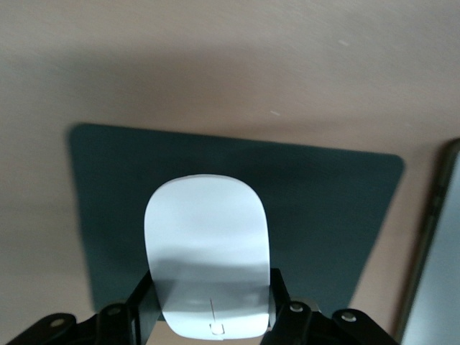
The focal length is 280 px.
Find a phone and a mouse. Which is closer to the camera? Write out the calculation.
Phone: at (430, 310), depth ~ 22.3 cm
Mouse: at (206, 229), depth ~ 13.0 cm
Comparison: 13.0 < 22.3
Closer to the camera: mouse
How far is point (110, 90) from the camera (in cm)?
15.4
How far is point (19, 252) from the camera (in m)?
0.200
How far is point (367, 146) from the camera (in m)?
0.171
